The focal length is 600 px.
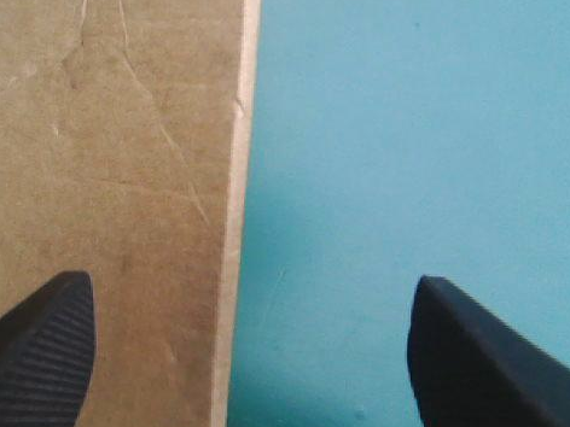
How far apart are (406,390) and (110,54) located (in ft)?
0.61

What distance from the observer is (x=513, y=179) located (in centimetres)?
26.0

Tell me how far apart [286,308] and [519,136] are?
12.2cm

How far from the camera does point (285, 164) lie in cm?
24.8

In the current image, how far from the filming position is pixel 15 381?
85mm

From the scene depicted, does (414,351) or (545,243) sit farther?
(545,243)

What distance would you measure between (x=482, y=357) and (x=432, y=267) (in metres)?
0.17

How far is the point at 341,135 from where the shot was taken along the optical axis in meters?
0.25

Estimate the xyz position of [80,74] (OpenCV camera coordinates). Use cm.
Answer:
(-5.6, -3.8, 15.7)

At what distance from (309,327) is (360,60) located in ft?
0.37

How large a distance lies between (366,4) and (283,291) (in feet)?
0.41

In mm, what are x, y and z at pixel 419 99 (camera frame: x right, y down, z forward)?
(56, -48, 252)

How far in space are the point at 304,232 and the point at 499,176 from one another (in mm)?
86

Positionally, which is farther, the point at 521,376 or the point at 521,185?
the point at 521,185

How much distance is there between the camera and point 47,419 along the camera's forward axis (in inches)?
3.92

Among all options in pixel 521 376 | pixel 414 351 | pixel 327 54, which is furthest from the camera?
pixel 327 54

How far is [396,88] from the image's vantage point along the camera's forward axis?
0.25m

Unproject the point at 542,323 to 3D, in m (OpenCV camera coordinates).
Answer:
(0.108, 0.046, 0.267)

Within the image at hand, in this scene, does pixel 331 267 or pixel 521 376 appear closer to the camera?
pixel 521 376

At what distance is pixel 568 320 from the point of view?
26.8cm

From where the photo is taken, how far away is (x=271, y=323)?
0.25 metres

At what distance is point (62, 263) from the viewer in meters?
0.16

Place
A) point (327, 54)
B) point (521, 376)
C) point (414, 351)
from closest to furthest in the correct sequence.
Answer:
point (521, 376) < point (414, 351) < point (327, 54)
